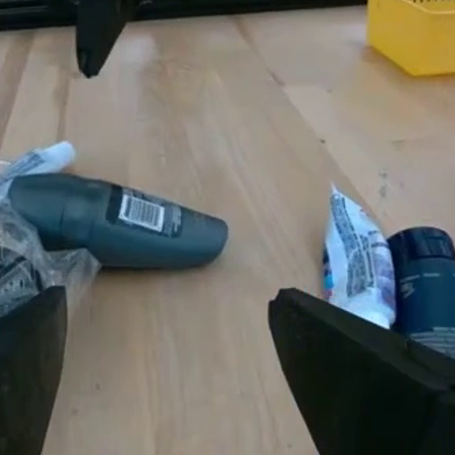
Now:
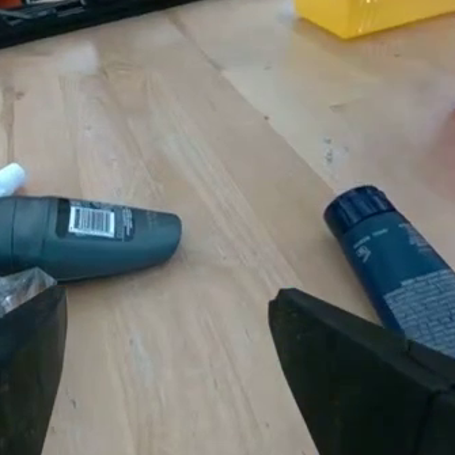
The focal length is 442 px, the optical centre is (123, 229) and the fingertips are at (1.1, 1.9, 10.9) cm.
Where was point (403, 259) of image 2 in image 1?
[445, 307]
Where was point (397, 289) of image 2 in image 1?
[427, 332]
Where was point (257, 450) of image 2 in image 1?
out of view
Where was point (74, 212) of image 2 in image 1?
[125, 200]
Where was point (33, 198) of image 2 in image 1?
[87, 180]
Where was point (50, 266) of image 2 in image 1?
[97, 250]
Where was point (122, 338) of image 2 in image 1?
[154, 334]
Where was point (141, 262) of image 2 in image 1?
[184, 261]
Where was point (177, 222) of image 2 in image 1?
[224, 228]
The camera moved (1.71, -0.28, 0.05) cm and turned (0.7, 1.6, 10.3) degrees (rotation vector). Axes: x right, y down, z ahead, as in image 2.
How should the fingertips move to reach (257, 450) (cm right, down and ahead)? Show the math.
Match in image 1: out of view, so can't triangulate
Estimated depth ~ 15.7 cm
Right of the camera = (x - centre x) * depth / focal length = (257 - 123) * 15.7 / 442 = 4.8 cm
Down from the camera = (y - centre y) * depth / focal length = (450 - 229) * 15.7 / 442 = 7.8 cm
From the fingertips = (right, down, depth) - fingertips = (4.8, 7.8, 15.7) - (1.1, 1.9, 10.9) = (3.7, 5.9, 4.8) cm
Is that point where the fingertips would close? no
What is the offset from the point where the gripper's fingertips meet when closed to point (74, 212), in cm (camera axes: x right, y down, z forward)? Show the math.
Match in image 1: (125, 200)
Lens distortion: small
Corrected for the turn = (125, 200) rotated by (-0.7, -1.6, -10.3) degrees = (108, 207)
Shift in x = 108 - 74 = 34 px
Pixels from centre = 108 - 123 = -15 px
Depth = (focal length * move right - pixels from centre * move ahead) / shift = (442 * 1.71 - (-15) * 0.05) / 34 = (755.82 - (-0.75)) / 34 = 756.57 / 34 = 22.3 cm
Right of the camera = (x - centre x) * depth / focal length = (74 - 123) * 22.3 / 442 = -2.5 cm
Down from the camera = (y - centre y) * depth / focal length = (212 - 229) * 22.3 / 442 = -0.9 cm
From the fingertips = (right, down, depth) - fingertips = (-2.5, -0.9, 22.3) - (1.1, 1.9, 10.9) = (-3.6, -2.8, 11.4) cm
Is that point where the fingertips would close? no
